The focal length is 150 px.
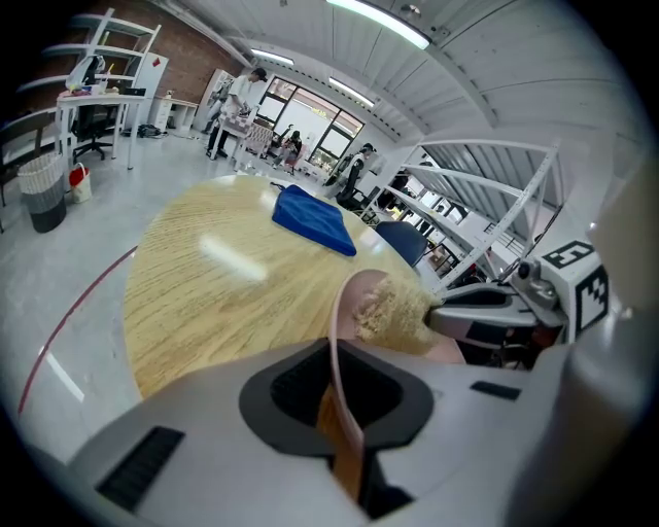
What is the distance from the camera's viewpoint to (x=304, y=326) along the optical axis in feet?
0.403

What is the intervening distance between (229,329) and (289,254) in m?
0.106

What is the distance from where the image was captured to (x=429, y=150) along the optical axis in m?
1.839

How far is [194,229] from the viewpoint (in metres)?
0.119

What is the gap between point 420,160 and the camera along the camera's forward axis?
3548 mm

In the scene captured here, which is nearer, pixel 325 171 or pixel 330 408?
pixel 330 408

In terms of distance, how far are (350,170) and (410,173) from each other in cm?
107.6

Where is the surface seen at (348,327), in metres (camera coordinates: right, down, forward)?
(0.018, 0.059, 0.136)

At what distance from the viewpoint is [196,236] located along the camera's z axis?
11.6cm

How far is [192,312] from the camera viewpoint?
7.9 centimetres

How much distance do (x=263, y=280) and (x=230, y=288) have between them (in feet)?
0.099

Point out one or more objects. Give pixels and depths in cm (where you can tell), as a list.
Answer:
- round wooden table (205,288): 9.5 cm
- pink plate (345,304)
- sponge (389,308)

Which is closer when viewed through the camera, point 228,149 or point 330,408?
point 330,408

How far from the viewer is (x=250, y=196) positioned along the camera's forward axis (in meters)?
0.220

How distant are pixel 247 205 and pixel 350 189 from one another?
288.6 cm

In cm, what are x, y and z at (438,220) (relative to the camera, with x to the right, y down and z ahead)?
(89.7, -35.5, 110.7)

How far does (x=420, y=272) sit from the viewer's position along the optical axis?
3.578ft

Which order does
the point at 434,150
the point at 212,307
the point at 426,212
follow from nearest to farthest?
the point at 212,307
the point at 426,212
the point at 434,150
